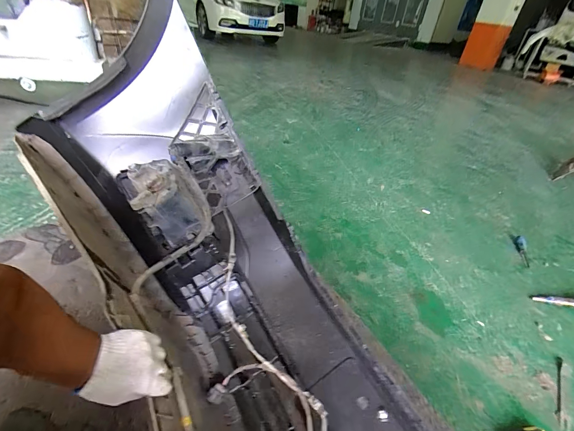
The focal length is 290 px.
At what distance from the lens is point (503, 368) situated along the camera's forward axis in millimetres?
838

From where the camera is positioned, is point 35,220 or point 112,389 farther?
point 35,220

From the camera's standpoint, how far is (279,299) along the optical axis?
75.5cm

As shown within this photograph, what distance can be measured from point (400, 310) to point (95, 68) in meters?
1.896

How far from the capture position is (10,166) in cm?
139.1

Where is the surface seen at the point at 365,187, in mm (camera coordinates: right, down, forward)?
(447, -162, 1666)

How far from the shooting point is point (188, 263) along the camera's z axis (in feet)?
2.271

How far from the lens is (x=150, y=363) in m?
0.448

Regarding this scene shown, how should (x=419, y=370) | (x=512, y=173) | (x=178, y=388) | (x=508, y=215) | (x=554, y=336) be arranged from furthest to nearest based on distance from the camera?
(x=512, y=173) → (x=508, y=215) → (x=554, y=336) → (x=419, y=370) → (x=178, y=388)

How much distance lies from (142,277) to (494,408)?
91.1cm

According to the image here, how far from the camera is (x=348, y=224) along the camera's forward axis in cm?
134.2

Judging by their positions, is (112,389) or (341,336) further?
(341,336)

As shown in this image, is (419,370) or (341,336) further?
(419,370)

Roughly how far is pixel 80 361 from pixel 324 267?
809mm

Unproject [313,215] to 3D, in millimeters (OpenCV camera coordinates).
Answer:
(126, -1, 1386)

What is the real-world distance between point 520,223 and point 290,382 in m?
1.518

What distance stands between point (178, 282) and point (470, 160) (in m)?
2.247

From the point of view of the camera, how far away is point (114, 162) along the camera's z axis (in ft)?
2.593

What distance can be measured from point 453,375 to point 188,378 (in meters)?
0.696

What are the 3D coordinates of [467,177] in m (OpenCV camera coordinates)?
(1.158, -0.243, 1.870)

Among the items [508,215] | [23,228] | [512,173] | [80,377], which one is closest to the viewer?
[80,377]

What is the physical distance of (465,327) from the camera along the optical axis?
37.01 inches

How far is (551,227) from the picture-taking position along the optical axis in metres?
1.491
